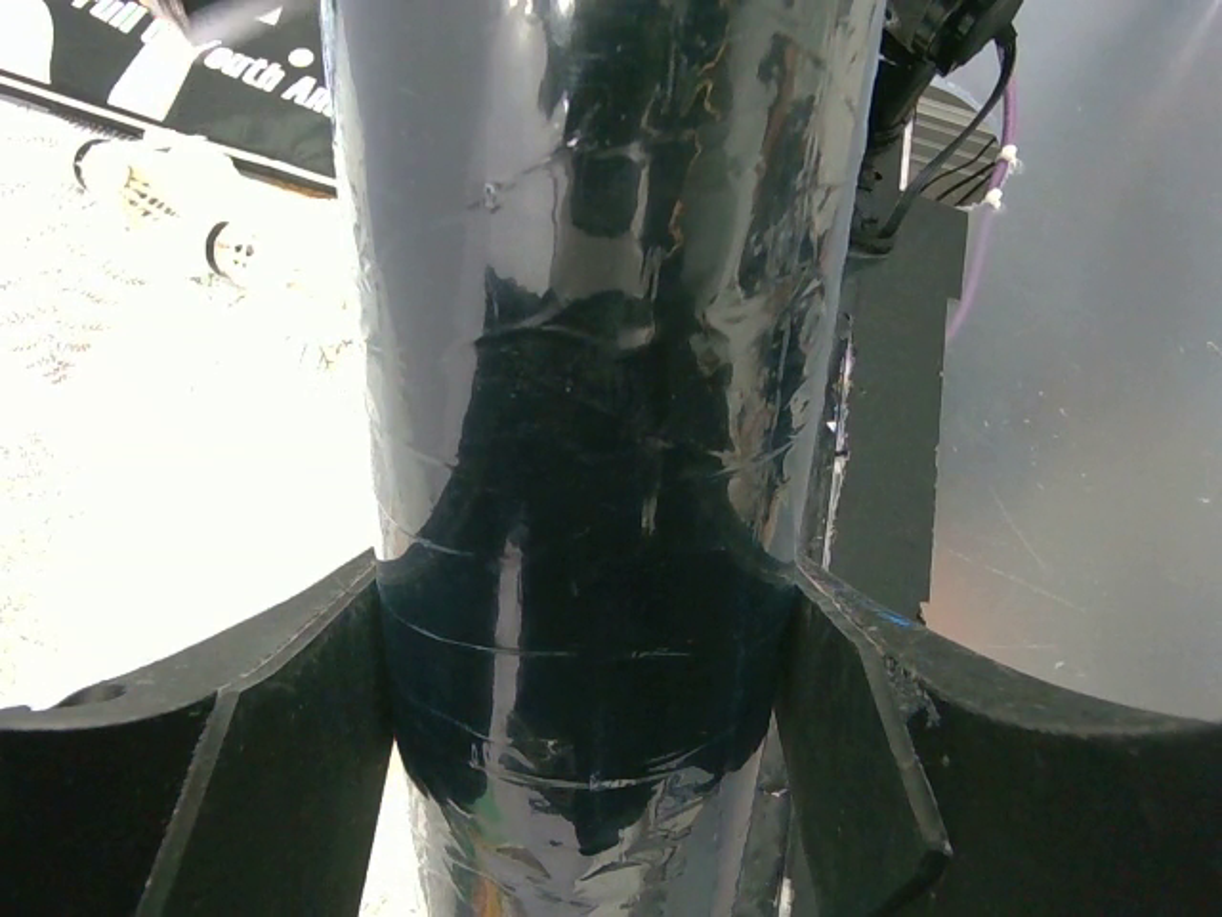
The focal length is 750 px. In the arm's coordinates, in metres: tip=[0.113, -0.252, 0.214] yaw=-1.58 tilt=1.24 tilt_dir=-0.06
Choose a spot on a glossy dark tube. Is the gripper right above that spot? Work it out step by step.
Glossy dark tube: at (600, 190)
Going straight down, the gripper lands at: (589, 556)
Error right in the image ≈ -0.011 m
Error up in the image ≈ 0.014 m
Image right, in the arm's axes = (cos(yaw), sin(yaw)) = (cos(-1.58), sin(-1.58)) = (-0.009, -1.000)
Image up, in the arm's axes = (-sin(yaw), cos(yaw)) = (1.000, -0.009)
Move = error right × image right + error up × image up = -0.011 × (-0.009, -1.000) + 0.014 × (1.000, -0.009) = (0.014, 0.011) m
Target = tip + move = (0.113, -0.252) + (0.014, 0.011) = (0.127, -0.241) m
Length of the move = √(0.014² + 0.011²) = 0.018 m
Lined up (within 0.02 m)? 0.018 < 0.02, so yes
